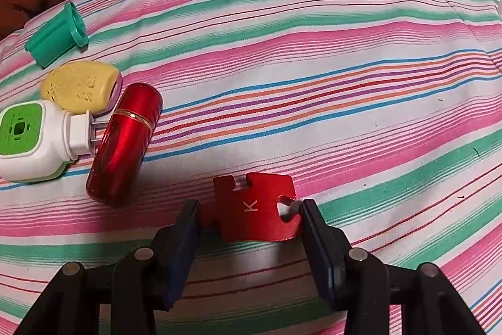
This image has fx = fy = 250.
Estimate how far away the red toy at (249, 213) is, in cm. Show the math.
True span: about 3.1 cm
Opposite edges: (249, 173), (249, 240)
Span in the image = 240 - 173 = 67 px
Depth = focal length * true span / span in the image = 250 * 3.1 / 67 = 11.6 cm
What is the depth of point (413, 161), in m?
0.13
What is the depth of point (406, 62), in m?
0.16
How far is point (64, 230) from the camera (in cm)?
12.2
